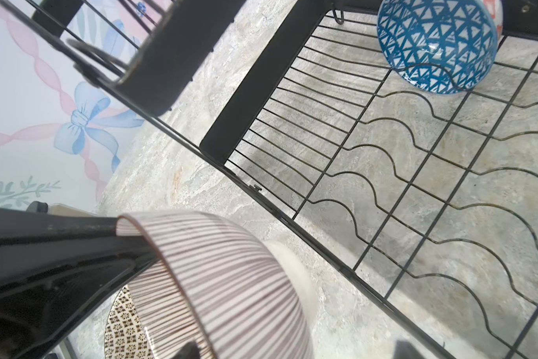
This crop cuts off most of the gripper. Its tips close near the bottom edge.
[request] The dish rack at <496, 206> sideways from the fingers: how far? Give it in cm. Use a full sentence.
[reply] Measured left/right from the fingertips, the dish rack at <496, 206> sits 17.1 cm right.
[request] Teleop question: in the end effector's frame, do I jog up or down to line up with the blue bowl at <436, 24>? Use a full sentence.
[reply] For pointing at the blue bowl at <436, 24>, the required vertical shift in the gripper's own frame is up.
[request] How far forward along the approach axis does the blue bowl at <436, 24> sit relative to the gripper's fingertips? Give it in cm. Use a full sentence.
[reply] Along the gripper's pointing direction, the blue bowl at <436, 24> lies ahead of the fingertips by 27.0 cm.
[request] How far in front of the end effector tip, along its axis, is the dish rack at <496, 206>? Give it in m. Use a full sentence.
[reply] Moving straight along its axis, the tool tip reaches the level of the dish rack at <496, 206> after 0.135 m.
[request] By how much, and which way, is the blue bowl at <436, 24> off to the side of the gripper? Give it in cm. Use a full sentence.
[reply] Compared with the fingertips, the blue bowl at <436, 24> sits off to the side by 15.3 cm right.
